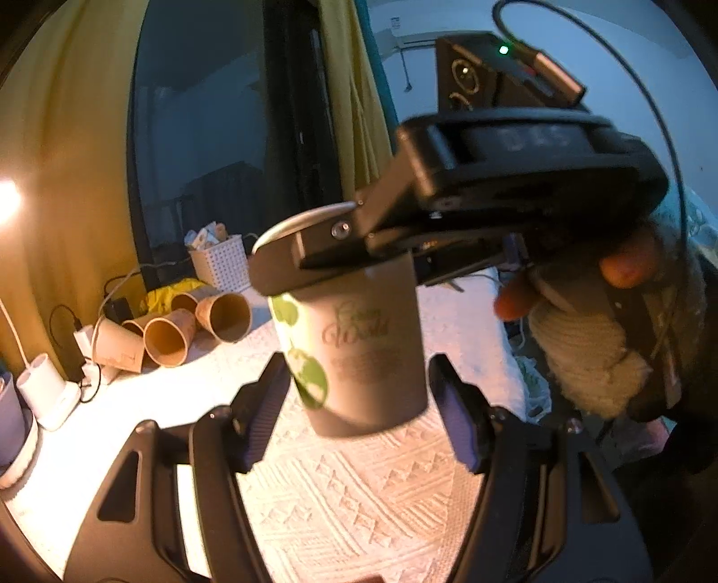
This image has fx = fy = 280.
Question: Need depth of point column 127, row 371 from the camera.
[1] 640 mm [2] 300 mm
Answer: 2

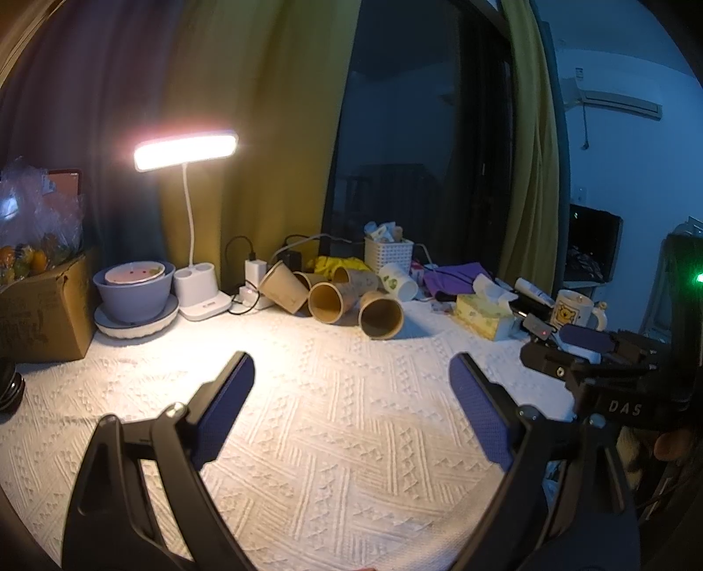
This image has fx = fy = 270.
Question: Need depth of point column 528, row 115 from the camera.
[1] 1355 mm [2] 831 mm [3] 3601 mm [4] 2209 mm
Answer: 2

